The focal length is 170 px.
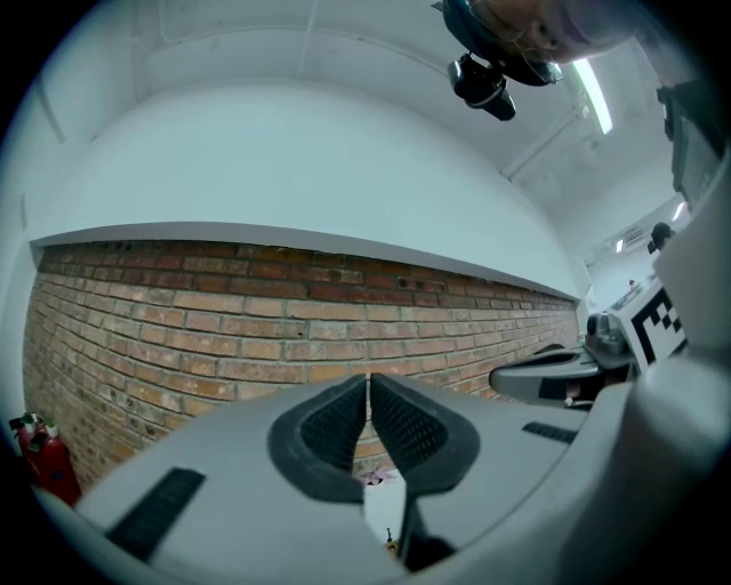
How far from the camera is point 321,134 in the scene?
565 mm

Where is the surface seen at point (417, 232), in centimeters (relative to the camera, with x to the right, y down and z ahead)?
(16.4, -18.9, 52.6)

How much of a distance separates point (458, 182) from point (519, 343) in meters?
0.980

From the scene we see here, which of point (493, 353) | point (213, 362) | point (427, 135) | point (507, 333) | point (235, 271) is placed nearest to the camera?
point (213, 362)

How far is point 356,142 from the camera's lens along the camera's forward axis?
61.8 cm

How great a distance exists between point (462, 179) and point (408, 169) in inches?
17.67

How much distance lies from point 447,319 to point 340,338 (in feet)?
1.369

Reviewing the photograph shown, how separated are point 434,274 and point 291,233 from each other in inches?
21.67

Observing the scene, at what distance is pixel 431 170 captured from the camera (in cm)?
73.7

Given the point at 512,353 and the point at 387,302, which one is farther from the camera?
the point at 512,353

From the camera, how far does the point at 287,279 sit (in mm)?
483

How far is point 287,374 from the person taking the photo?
1.320 ft

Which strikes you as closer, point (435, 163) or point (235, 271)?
point (235, 271)

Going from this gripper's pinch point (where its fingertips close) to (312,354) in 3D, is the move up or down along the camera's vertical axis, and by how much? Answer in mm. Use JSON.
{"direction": "down", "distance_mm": 119}

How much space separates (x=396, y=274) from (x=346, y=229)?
26.4cm

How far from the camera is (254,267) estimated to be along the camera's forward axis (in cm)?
45.8

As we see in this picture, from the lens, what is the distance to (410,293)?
0.612 meters

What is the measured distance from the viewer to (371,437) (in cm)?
41.0

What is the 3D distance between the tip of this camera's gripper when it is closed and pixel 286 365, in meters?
0.396

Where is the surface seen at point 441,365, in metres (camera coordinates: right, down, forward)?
(0.268, 0.264, 0.561)

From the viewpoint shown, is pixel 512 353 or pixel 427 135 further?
pixel 427 135

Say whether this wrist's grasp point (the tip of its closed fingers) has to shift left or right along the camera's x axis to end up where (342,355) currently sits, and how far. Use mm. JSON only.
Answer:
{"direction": "left", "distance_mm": 77}

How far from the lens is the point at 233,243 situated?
454 millimetres

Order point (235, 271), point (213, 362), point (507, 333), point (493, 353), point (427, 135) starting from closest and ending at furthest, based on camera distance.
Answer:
point (213, 362)
point (235, 271)
point (493, 353)
point (507, 333)
point (427, 135)

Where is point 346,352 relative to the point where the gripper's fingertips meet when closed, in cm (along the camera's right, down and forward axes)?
(-6.4, 12.1, 36.4)

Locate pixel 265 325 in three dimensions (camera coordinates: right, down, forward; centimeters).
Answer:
(-27.2, 9.1, 42.3)

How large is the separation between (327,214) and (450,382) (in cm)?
68.7
